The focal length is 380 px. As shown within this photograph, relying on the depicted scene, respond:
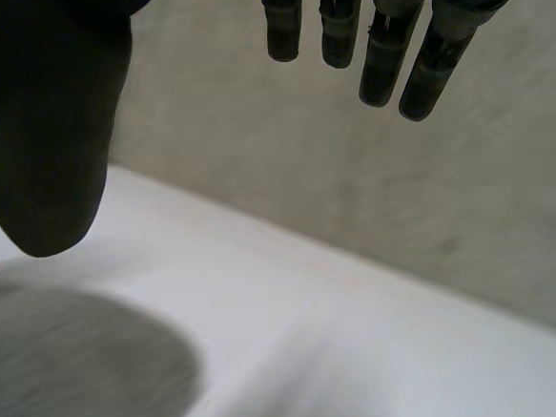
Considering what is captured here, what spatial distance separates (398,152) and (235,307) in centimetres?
37.9

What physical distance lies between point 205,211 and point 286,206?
0.159 metres

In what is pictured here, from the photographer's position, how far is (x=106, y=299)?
1.318ft

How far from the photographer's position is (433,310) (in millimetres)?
540

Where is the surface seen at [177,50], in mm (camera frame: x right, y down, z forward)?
(-214, -339, 785)

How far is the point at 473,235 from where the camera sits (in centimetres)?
60.3

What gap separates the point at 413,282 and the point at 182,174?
51.8 cm

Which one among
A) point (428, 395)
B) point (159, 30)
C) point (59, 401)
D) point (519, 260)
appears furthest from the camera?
point (159, 30)

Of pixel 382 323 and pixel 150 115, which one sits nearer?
pixel 382 323

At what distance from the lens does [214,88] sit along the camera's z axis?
762 mm

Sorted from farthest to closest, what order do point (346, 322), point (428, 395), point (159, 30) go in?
point (159, 30), point (346, 322), point (428, 395)

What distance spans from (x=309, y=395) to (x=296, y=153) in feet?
1.527

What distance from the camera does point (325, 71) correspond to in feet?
2.167

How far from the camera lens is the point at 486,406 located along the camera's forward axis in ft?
1.181

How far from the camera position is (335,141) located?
2.210 ft

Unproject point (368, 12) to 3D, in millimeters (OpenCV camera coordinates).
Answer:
(149, -322, 613)

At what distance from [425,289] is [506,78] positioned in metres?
0.339

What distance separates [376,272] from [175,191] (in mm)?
444

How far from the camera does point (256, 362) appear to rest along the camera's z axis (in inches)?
14.05

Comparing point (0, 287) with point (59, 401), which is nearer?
point (59, 401)

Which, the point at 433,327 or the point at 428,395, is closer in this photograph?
the point at 428,395

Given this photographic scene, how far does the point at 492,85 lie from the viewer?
1.840 feet

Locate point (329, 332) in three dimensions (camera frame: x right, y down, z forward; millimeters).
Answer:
(57, 138, 425)
